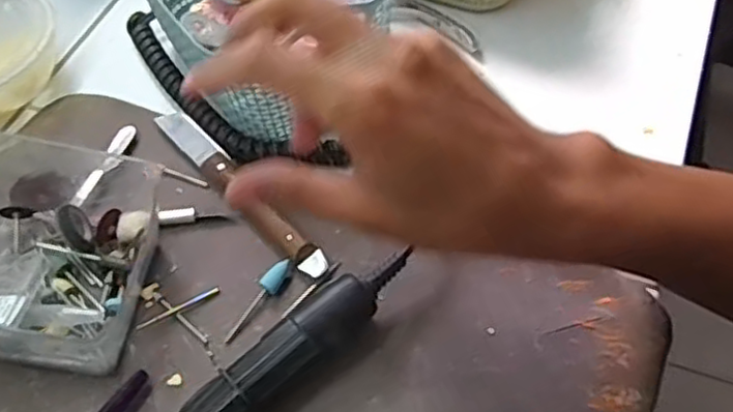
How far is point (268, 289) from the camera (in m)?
0.355
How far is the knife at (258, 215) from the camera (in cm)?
40.0
